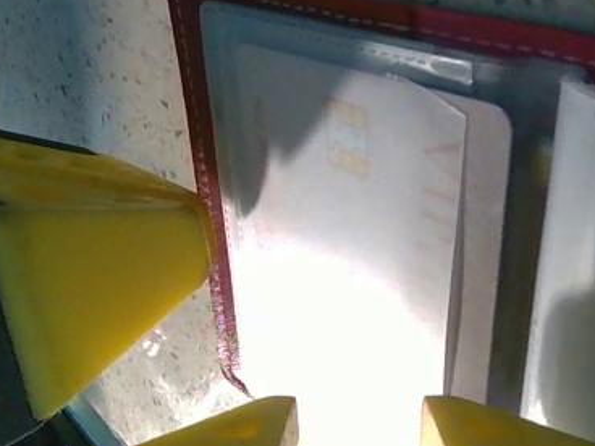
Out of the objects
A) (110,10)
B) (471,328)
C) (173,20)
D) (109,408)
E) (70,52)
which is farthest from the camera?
(109,408)

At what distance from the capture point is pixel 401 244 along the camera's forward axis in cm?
10.3

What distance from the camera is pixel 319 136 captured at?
0.354 feet

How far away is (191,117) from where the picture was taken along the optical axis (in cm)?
13.9

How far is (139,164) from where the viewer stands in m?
0.179

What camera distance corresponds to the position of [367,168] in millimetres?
102

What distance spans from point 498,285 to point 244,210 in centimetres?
6.2

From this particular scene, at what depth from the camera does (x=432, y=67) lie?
3.32 inches

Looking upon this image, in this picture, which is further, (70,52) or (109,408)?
(109,408)

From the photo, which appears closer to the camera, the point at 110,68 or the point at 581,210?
the point at 581,210

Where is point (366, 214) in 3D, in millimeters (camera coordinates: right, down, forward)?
(12, -2, 106)

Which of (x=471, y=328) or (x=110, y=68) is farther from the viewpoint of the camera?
(x=110, y=68)

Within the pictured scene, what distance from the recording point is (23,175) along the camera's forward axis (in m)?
0.119

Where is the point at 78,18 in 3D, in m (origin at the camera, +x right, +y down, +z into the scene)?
(-0.059, -0.055, 0.172)

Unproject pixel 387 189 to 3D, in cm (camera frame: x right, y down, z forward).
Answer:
(1.4, -0.5, 10.0)

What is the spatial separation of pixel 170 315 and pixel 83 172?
0.089 metres

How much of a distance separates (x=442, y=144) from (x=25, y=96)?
0.189 m

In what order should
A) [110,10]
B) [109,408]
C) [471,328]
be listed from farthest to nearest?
[109,408], [110,10], [471,328]

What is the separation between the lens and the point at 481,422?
0.079m

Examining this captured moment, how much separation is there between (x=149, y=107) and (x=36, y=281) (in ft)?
0.235

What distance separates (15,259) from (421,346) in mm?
66

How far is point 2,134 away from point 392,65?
95mm

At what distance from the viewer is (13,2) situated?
20.4 cm
